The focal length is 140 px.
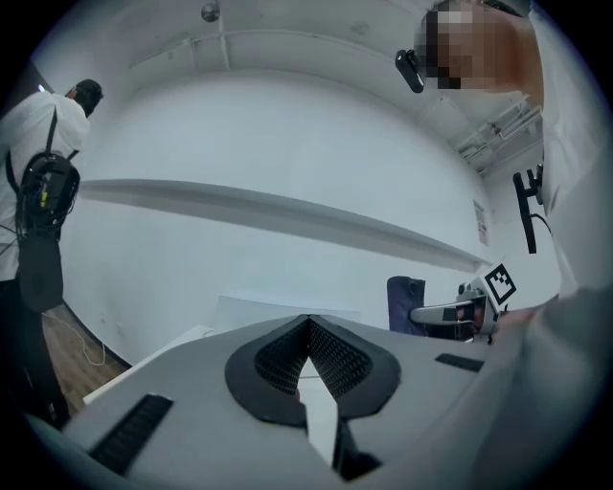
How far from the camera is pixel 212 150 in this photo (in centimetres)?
71.9

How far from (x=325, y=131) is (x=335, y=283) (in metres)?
1.065

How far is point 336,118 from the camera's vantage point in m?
0.940

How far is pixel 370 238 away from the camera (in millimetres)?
978

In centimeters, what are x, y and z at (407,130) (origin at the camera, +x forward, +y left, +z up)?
(112.1, -106.2, 121.2)

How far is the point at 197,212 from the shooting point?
31.69 inches

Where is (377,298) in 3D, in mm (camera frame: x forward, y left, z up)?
(905, -481, -377)

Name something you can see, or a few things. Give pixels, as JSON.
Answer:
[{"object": "point", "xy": [306, 328]}]

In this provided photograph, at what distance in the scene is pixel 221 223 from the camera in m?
0.823

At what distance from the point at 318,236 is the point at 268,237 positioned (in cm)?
31.1

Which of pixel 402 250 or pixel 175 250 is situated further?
pixel 402 250

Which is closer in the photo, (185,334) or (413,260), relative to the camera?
(185,334)

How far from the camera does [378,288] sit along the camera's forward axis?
919 millimetres

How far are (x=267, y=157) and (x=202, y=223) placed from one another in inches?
22.91

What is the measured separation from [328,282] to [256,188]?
2.264 feet

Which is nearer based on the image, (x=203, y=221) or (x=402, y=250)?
(x=203, y=221)

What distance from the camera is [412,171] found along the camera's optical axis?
3.229 ft

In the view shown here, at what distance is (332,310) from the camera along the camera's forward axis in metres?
0.437
